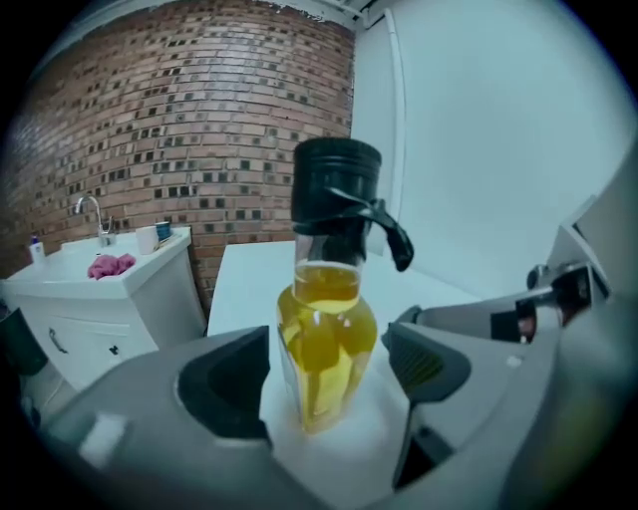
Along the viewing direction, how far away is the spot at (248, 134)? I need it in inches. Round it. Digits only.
22
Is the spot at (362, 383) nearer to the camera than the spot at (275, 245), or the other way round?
spot at (362, 383)
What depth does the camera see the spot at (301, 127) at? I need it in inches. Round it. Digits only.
25
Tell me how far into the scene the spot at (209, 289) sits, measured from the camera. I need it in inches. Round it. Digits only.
27
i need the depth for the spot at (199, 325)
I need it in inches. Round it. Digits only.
24
